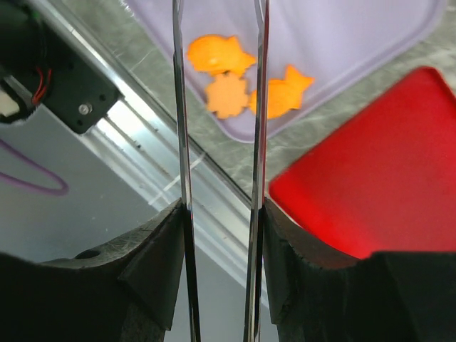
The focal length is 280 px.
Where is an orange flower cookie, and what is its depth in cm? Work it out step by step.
Pixel: (226, 96)
Edge pixels: (225, 73), (229, 117)
Size in pixels = √((229 - 225)² + (117 - 73)²) = 44 px
Actual size ≈ 4.0 cm
Distance = focal length · actual size / size in pixels = 280 · 4.0 / 44 = 25.5 cm
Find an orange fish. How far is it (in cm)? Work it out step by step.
Pixel: (214, 53)
Edge pixels: (187, 54), (253, 56)
Size in pixels = √((253 - 187)² + (56 - 54)²) = 66 px
Actual size ≈ 6.0 cm
Distance = focal length · actual size / size in pixels = 280 · 6.0 / 66 = 25.5 cm
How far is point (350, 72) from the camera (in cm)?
26.1
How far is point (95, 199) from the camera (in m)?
0.34
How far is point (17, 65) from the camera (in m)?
0.24
